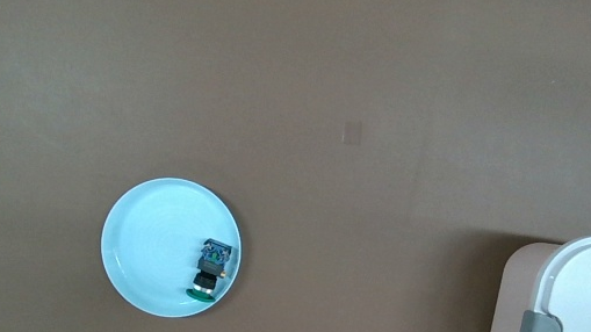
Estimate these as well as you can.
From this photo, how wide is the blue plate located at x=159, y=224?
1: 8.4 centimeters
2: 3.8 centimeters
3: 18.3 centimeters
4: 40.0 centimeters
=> 3
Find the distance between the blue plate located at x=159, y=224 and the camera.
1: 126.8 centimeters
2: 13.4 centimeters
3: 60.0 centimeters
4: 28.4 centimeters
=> 3
